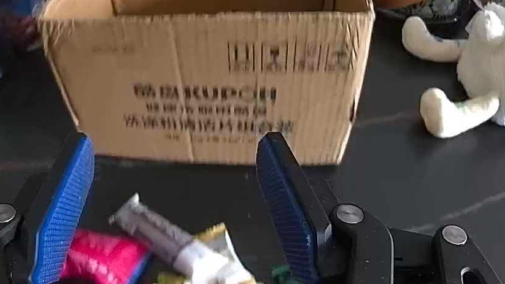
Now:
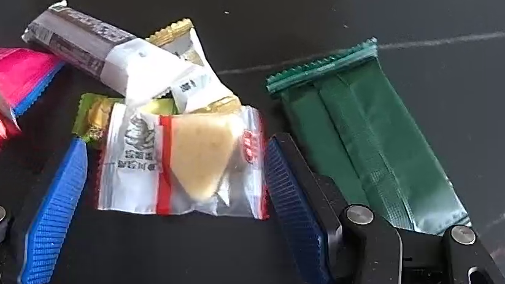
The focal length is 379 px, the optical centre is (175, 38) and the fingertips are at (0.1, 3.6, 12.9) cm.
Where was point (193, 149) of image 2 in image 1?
out of view
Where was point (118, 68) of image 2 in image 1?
[187, 264]
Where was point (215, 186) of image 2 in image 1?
out of view
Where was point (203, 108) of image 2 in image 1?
out of view
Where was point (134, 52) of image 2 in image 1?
[196, 254]
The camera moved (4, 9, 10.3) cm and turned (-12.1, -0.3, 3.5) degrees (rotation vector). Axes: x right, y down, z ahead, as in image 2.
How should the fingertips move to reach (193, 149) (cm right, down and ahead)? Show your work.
Match in image 1: out of view, so can't triangulate
Depth ≈ 13.0 cm
Right of the camera = (x - centre x) · depth / focal length = (193 - 175) · 13.0 / 379 = 0.6 cm
Down from the camera = (y - centre y) · depth / focal length = (149 - 38) · 13.0 / 379 = 3.8 cm
From the fingertips = (right, down, depth) - fingertips = (0.6, 3.8, 13.0) - (0.1, 3.6, 12.9) = (0.5, 0.2, 0.1) cm
Between the fingers? yes
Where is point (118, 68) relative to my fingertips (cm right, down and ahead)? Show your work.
Match in image 1: (187, 264)
Lens distortion: too large to triangulate
Depth ≈ 15.2 cm
Right of the camera = (x - centre x) · depth / focal length = (118 - 175) · 15.2 / 379 = -2.3 cm
Down from the camera = (y - centre y) · depth / focal length = (68 - 38) · 15.2 / 379 = 1.2 cm
From the fingertips = (right, down, depth) - fingertips = (-2.3, 1.2, 15.2) - (0.1, 3.6, 12.9) = (-2.4, -2.4, 2.3) cm
Between the fingers? no
